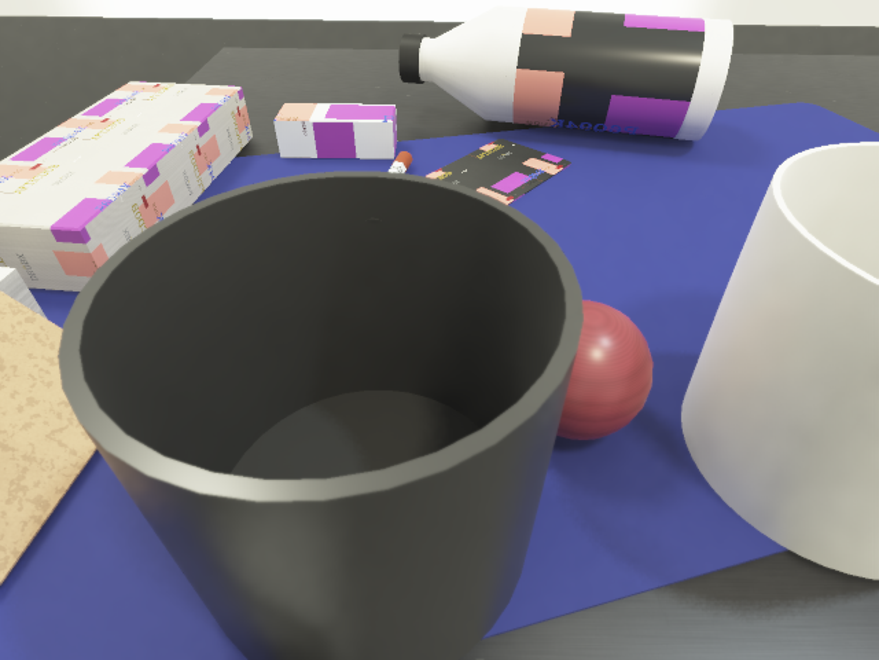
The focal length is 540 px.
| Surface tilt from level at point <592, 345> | 26 degrees |
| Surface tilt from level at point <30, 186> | 0 degrees |
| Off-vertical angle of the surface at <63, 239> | 0 degrees |
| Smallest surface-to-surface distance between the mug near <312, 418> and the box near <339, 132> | 15 cm |
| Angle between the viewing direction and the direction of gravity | 48 degrees |
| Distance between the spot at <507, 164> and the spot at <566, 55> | 7 cm |
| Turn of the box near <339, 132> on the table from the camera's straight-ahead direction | 90 degrees |
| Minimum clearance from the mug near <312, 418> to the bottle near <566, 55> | 19 cm |
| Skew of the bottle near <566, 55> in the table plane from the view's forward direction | 77 degrees |
